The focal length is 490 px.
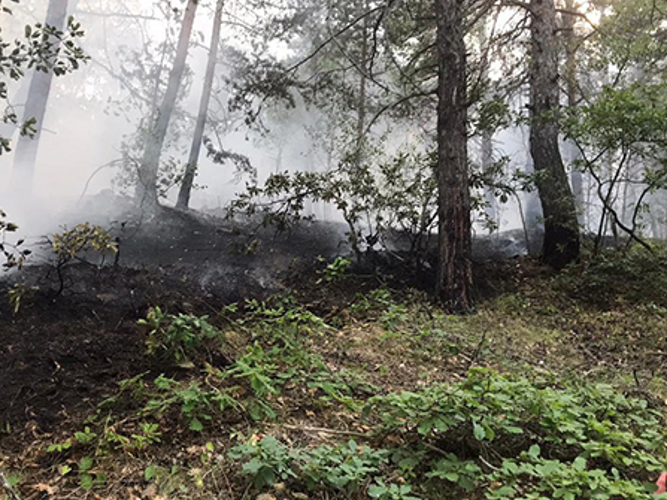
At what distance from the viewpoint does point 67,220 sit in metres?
12.8

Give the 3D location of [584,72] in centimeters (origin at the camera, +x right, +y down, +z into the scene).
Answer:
(581, -413, 1114)

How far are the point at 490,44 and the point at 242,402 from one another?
7948 mm

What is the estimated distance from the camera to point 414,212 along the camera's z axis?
755 centimetres

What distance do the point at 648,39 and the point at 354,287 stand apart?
6697mm

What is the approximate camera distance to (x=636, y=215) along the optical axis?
26.9 ft

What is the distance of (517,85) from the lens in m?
9.39

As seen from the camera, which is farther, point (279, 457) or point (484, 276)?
point (484, 276)

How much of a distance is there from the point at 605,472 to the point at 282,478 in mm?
1534

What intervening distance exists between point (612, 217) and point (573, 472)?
6448 millimetres

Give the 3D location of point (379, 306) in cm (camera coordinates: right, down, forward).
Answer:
(59, 71, 626)

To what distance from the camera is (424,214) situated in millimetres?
7411

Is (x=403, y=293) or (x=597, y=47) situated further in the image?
(x=597, y=47)

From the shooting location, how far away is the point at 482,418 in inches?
101

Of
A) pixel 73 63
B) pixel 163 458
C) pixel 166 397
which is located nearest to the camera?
pixel 163 458

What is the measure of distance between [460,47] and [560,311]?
3718 mm

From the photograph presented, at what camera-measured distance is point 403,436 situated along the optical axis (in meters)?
2.78

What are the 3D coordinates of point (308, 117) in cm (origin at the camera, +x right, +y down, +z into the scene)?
(-175, -918, 3302)

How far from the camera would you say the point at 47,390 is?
3.15 metres

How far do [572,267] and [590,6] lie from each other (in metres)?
6.76

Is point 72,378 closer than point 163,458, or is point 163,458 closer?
point 163,458

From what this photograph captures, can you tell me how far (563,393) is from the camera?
2.98 meters

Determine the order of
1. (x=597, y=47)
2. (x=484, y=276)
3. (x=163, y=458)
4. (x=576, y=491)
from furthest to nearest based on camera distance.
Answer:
(x=597, y=47) > (x=484, y=276) > (x=163, y=458) > (x=576, y=491)
